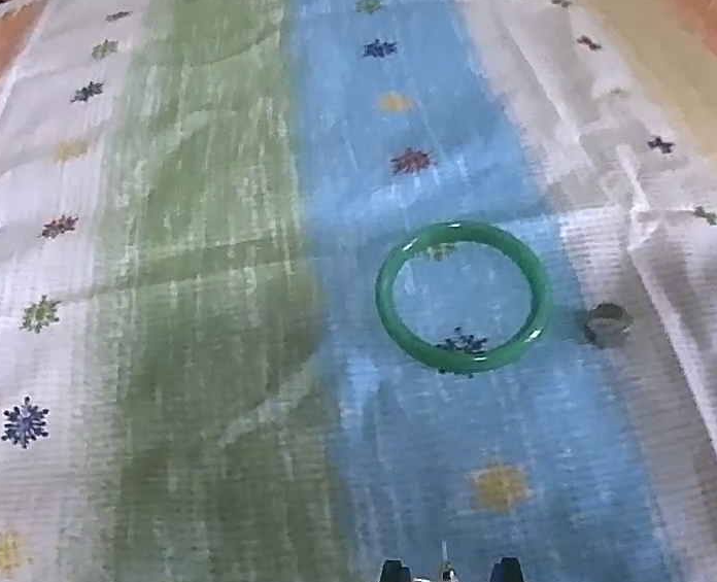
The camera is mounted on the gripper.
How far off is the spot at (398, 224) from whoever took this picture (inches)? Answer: Somewhere near 11.7 inches.
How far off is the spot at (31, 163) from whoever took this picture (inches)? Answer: Somewhere near 13.6 inches.
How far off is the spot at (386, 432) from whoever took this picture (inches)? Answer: Somewhere near 9.2 inches.
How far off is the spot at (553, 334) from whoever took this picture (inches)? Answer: Somewhere near 10.1 inches.
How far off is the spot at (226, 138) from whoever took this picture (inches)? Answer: Somewhere near 13.6 inches.
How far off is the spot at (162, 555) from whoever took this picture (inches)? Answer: Somewhere near 8.0 inches.
